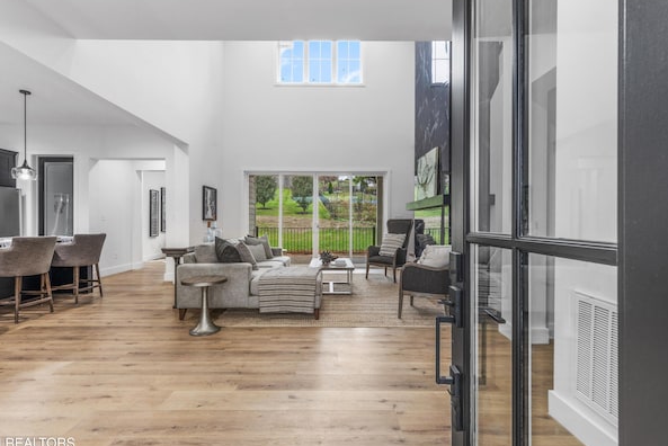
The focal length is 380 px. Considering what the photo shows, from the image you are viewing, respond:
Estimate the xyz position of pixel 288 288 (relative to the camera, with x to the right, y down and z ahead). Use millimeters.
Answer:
(-475, 694, 3943)

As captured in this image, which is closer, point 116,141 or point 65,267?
point 65,267

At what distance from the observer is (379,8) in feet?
9.31

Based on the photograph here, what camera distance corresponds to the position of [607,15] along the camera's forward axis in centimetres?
43

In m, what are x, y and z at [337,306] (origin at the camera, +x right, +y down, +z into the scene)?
(0.04, 1.00, 4.44)

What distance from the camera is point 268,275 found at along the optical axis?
4.07 meters

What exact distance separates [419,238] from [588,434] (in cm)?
667

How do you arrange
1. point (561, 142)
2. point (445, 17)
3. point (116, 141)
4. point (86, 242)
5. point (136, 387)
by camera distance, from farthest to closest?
point (116, 141) → point (86, 242) → point (445, 17) → point (136, 387) → point (561, 142)

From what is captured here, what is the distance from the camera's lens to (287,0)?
2.74 meters

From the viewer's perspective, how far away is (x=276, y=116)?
27.0ft

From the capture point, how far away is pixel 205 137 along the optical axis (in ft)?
22.7

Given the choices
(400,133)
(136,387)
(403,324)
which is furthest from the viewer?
(400,133)

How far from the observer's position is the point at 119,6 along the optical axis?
9.15ft

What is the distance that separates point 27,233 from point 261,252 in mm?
3955

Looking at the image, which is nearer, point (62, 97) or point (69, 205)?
point (62, 97)

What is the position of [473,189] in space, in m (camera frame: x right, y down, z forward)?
(0.32, -0.08, 0.86)

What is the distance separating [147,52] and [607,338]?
539 cm

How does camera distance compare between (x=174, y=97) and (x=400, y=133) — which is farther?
(x=400, y=133)

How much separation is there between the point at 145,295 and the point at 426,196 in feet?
15.7

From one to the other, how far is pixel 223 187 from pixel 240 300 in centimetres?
460

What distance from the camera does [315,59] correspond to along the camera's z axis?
329 inches

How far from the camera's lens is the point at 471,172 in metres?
0.87

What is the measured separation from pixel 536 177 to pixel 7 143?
797cm
